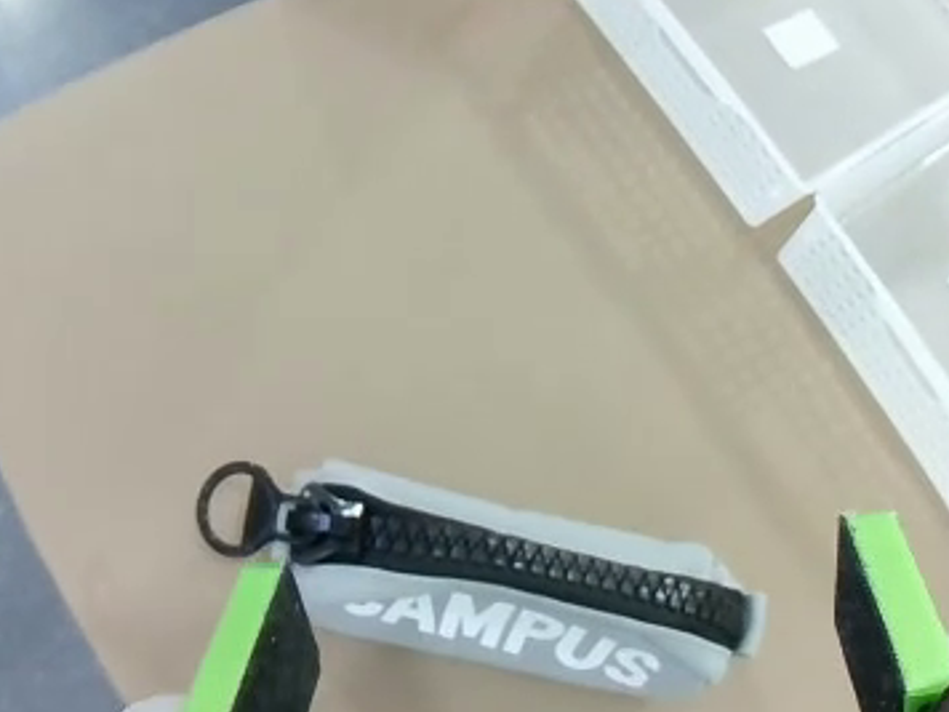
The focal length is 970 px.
Q: how wide would u say the grey pouch is
In m, please.
A: 0.075
